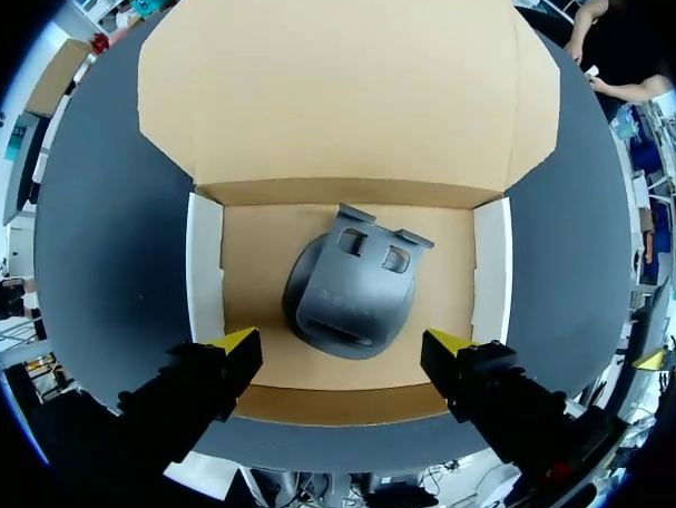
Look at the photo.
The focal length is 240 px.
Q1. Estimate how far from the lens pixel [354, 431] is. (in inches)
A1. Pixel [354, 431] sits about 6.0 inches away.

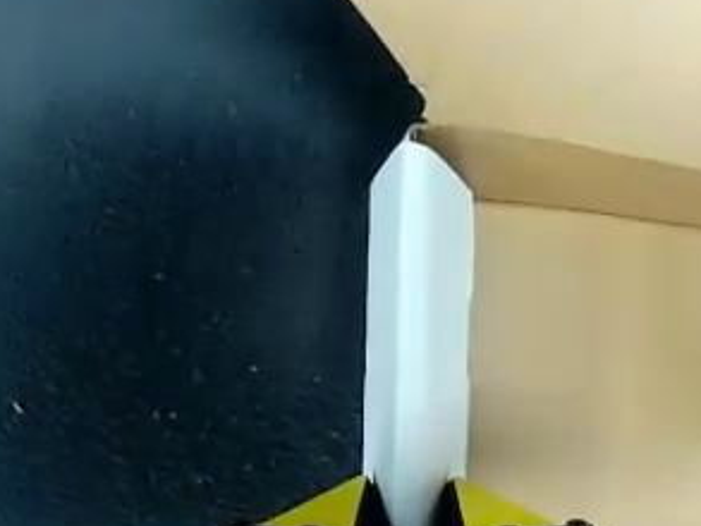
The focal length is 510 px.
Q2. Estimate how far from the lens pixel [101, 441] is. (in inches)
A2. Pixel [101, 441] sits about 4.4 inches away.

